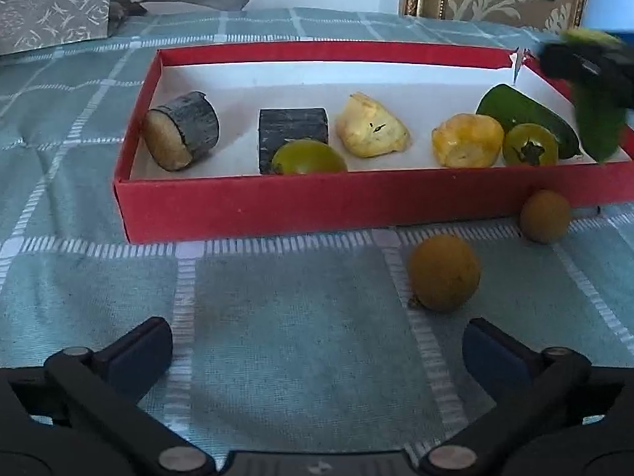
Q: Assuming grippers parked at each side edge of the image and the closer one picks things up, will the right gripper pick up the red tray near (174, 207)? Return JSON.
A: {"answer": "no"}
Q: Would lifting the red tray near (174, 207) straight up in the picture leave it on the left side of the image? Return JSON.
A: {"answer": "yes"}
